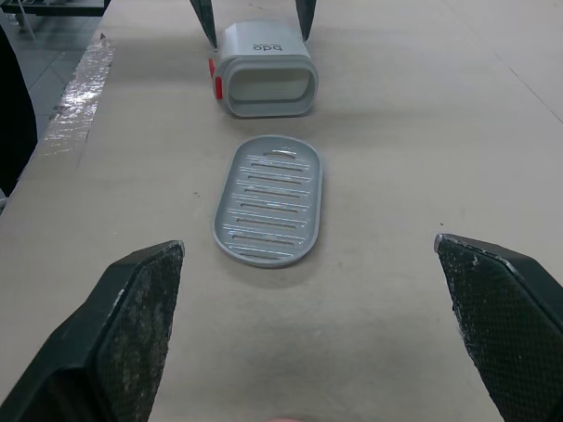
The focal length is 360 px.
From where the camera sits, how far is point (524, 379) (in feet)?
0.22

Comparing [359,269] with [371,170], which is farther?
[371,170]

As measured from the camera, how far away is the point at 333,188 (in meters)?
0.22

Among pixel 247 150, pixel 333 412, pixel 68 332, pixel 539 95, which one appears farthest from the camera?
pixel 539 95

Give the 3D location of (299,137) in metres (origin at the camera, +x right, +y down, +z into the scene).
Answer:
(0.013, -0.051, 0.253)

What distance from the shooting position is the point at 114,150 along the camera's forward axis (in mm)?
229

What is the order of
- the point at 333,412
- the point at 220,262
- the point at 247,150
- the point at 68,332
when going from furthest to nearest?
the point at 247,150 → the point at 220,262 → the point at 333,412 → the point at 68,332

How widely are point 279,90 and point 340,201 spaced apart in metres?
0.09

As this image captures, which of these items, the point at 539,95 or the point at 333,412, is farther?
the point at 539,95

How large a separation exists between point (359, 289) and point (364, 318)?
1.5cm

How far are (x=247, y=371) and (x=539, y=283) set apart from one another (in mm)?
112

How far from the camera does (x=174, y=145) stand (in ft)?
0.78

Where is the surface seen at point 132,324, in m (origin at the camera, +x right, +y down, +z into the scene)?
(-0.027, 0.021, 0.066)

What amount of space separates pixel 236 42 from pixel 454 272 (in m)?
0.21

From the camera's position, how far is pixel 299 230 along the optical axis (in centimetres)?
19.5

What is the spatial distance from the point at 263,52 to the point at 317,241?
0.428ft

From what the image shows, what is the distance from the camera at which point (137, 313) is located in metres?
0.07

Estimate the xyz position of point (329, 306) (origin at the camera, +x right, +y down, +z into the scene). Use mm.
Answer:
(22, 44, 168)

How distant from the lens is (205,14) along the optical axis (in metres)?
0.27

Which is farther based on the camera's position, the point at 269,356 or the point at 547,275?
the point at 269,356

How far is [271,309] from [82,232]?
0.346ft

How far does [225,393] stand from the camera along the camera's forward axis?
0.14 metres

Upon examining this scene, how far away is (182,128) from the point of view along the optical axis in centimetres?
24.9
